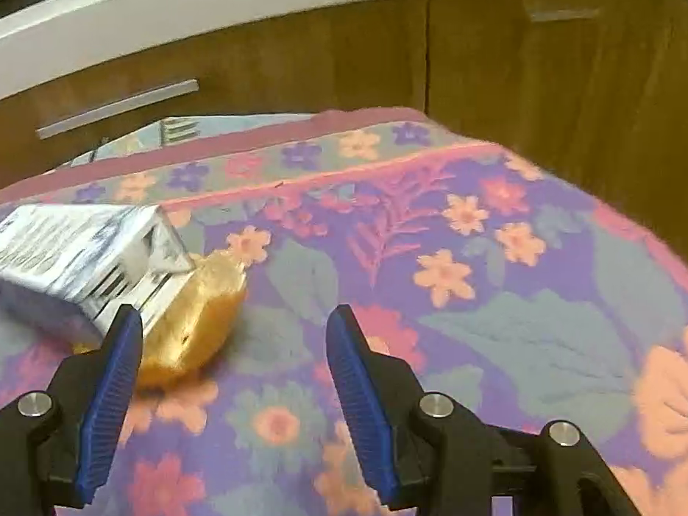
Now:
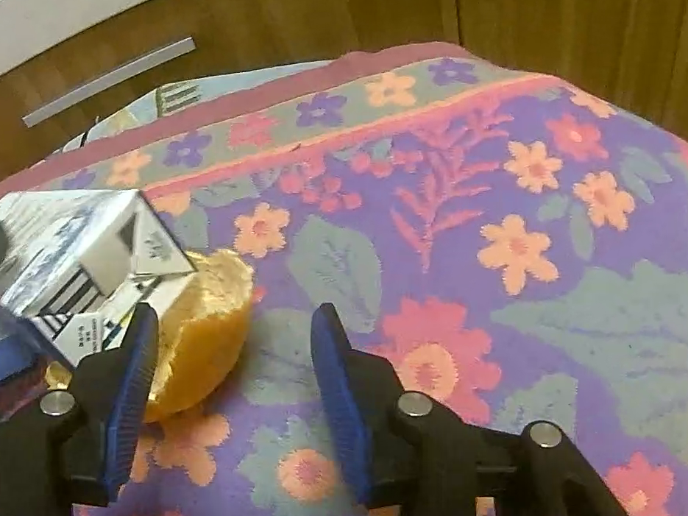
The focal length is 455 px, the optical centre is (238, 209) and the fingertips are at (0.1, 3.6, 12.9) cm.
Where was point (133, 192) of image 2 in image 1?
[153, 208]
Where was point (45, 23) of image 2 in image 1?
[68, 50]
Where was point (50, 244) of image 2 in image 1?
[89, 245]
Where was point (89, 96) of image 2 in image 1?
[100, 119]
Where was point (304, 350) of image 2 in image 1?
[278, 337]
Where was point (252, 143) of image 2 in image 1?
[243, 177]
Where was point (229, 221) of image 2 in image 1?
[223, 237]
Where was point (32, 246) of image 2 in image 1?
[70, 247]
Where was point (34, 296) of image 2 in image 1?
[84, 284]
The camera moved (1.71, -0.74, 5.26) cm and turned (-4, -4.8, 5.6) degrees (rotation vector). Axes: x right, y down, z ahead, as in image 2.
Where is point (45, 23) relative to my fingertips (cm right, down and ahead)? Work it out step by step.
Same point in image 1: (68, 50)
Lens distortion: too large to triangulate
Depth ≈ 27.3 cm
Right of the camera ≈ -13.3 cm
Down from the camera ≈ -12.8 cm
Offset = (right, down, depth) - fingertips = (-13.3, -12.8, 27.3) - (0.1, 3.6, 12.9) = (-13.4, -16.4, 14.4) cm
Is that point where the fingertips would close? no
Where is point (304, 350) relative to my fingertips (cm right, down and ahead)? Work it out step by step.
Same point in image 1: (278, 337)
Lens distortion: small
Without the rotation = (278, 337) rotated by (4, 4.8, -5.6) degrees = (327, 298)
Disparity in y = 298 - 350 = -52 px
Pixels from centre = 298 - 209 = 89 px
Depth = (focal length * move down - pixels from centre * move ahead) / disparity = (455 * (-0.74) - 89 * 5.26) / (-52) = (-336.7 - 468.14) / (-52) = -804.84 / (-52) = 15.5 cm
Right of the camera ≈ 2.3 cm
Down from the camera ≈ 5.0 cm
Offset = (right, down, depth) - fingertips = (2.3, 5.0, 15.5) - (0.1, 3.6, 12.9) = (2.2, 1.4, 2.6) cm
Is that point where the fingertips would close? no
